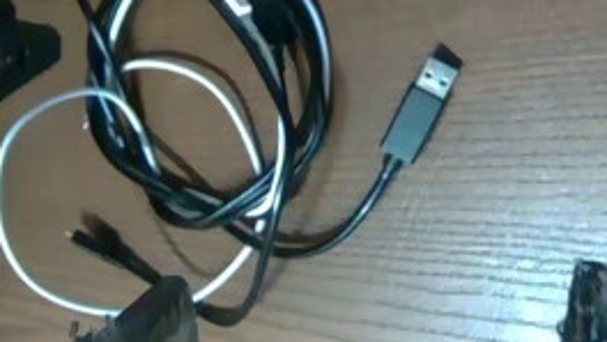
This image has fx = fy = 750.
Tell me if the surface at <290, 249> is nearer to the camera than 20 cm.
no
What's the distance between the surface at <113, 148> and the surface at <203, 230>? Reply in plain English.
Estimated: 6.1 cm.
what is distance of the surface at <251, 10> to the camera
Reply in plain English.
29.6 cm.
